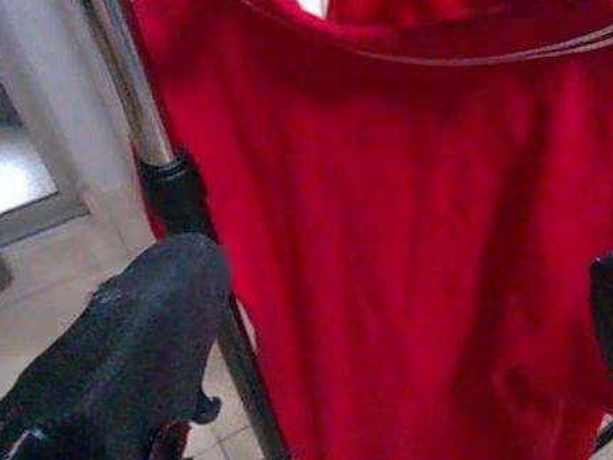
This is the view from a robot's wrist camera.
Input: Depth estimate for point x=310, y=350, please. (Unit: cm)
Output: Somewhere near 49.7 cm.
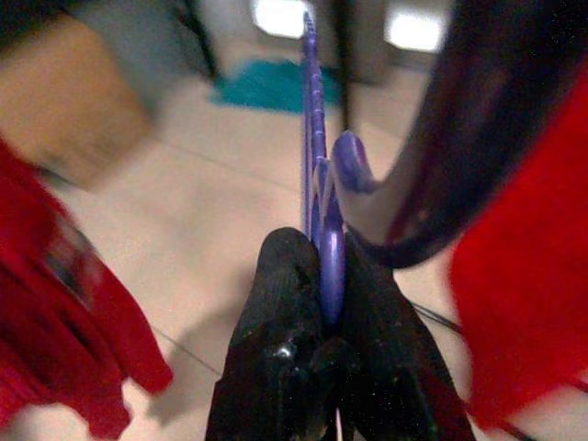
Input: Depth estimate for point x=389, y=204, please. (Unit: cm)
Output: Somewhere near 6.3 cm.
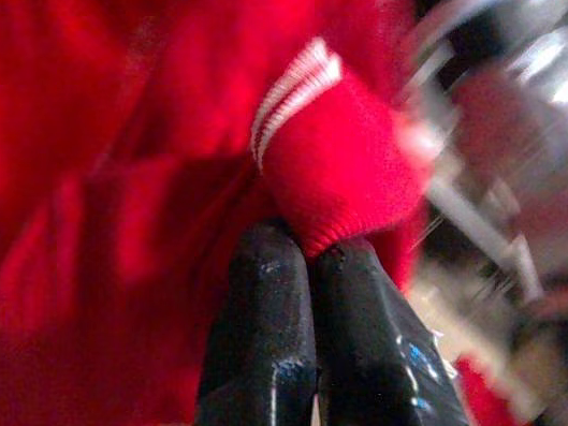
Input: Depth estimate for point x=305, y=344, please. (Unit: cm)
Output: Somewhere near 6.1 cm.
